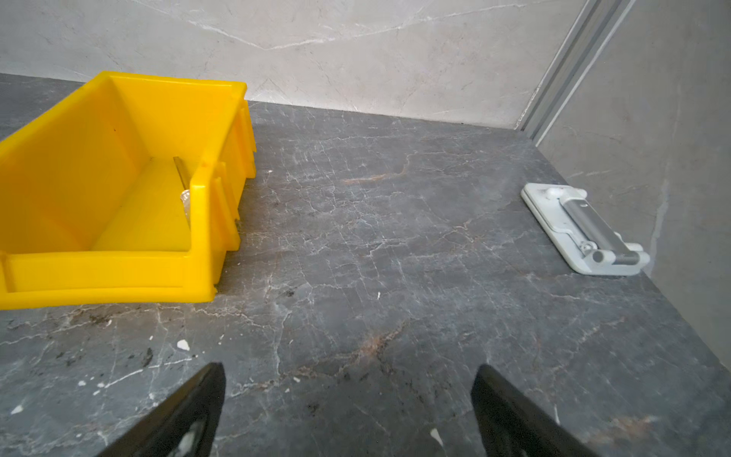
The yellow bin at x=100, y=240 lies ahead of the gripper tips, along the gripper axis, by eleven centimetres.
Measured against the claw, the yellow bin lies left.
